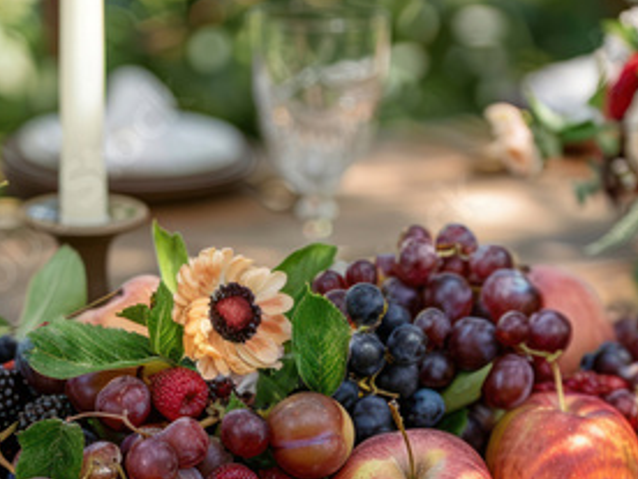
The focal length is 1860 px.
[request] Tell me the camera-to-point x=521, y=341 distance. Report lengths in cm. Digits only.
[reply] 83.9
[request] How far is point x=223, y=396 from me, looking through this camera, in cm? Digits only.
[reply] 80.3
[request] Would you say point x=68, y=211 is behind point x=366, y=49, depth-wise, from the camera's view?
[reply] No
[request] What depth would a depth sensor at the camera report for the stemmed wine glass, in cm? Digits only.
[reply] 120.2
